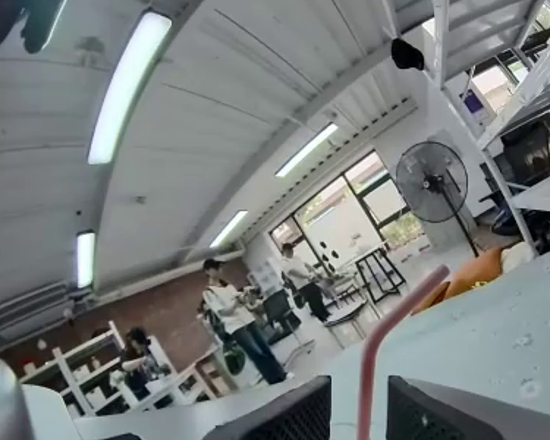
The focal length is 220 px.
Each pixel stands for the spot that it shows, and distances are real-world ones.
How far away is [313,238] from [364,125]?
2.55 meters

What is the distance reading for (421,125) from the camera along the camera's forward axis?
357.4 centimetres

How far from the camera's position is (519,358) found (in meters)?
0.11

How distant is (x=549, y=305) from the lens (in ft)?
0.43

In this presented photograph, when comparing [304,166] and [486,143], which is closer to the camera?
[486,143]

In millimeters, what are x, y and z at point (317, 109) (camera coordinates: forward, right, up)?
(2961, 494, 1517)

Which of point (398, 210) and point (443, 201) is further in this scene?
point (398, 210)

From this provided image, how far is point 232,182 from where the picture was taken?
154.46 inches

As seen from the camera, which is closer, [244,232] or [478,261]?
[478,261]

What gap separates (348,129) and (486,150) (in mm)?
3570

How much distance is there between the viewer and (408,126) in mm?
3740

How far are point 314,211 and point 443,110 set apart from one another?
10.719ft

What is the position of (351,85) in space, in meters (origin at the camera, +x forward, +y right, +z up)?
(2.693, 0.863, 1.800)

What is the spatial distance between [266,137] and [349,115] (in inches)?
60.79

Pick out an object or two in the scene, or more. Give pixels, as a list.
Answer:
- straw (368, 368)

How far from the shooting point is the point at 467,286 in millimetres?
879

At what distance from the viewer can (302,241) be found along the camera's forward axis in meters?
4.47

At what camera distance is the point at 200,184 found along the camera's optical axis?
3570 mm
